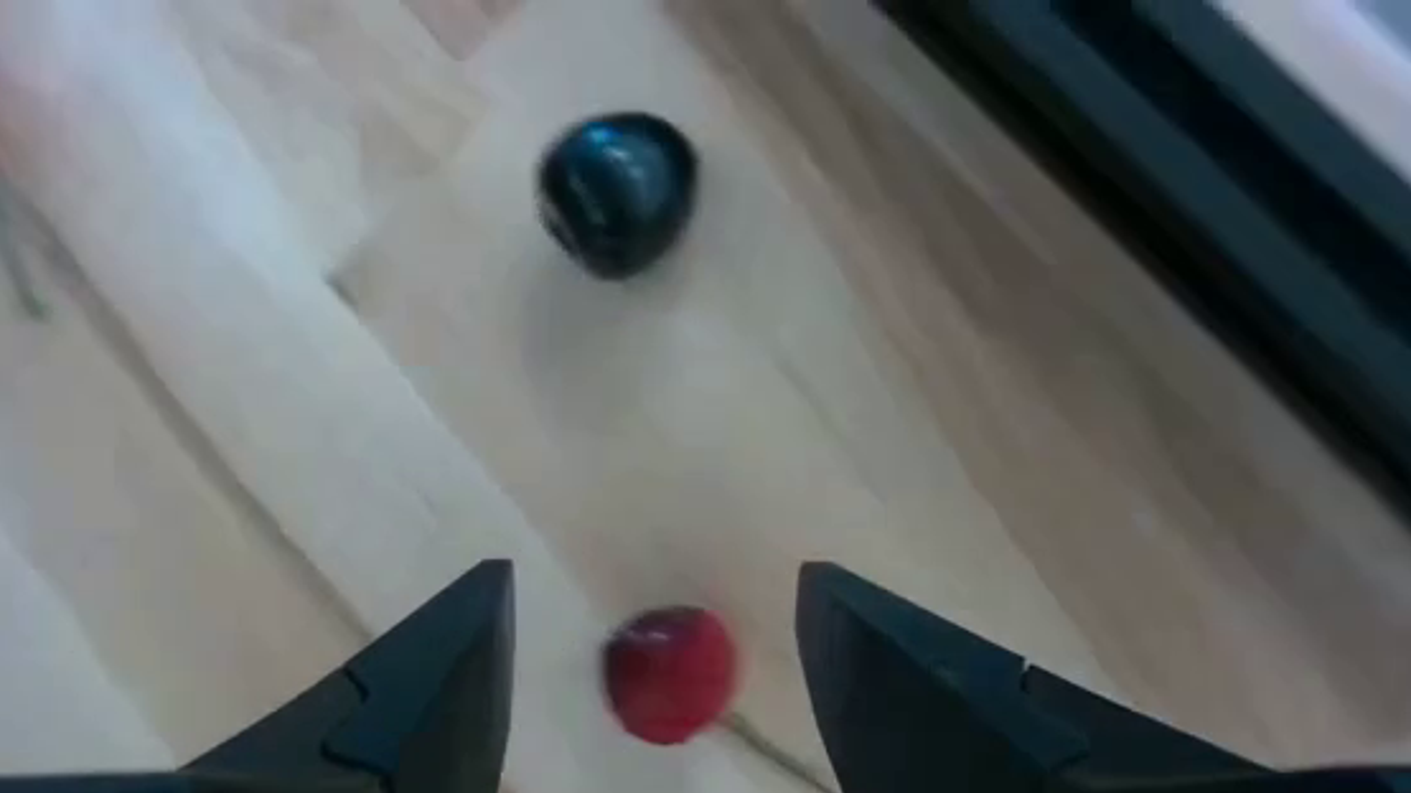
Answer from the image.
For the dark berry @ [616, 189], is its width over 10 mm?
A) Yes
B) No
A
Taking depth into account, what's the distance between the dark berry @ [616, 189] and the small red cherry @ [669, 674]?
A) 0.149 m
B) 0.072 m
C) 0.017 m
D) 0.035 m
B
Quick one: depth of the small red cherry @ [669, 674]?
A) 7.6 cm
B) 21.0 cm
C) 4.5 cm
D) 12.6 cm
D
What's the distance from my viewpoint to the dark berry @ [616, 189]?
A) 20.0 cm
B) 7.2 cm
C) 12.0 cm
C
